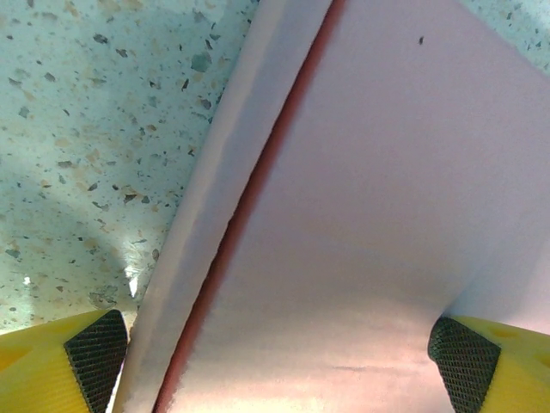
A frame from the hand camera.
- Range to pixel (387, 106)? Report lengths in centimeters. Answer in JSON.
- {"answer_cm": 9}
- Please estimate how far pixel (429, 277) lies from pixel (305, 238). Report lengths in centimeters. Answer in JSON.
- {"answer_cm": 5}
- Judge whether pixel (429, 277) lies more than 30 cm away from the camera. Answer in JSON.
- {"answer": false}
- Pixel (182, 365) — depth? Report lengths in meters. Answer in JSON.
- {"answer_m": 0.10}
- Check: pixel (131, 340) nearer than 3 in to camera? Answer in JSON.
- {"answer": false}
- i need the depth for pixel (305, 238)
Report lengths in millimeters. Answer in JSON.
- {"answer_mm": 95}
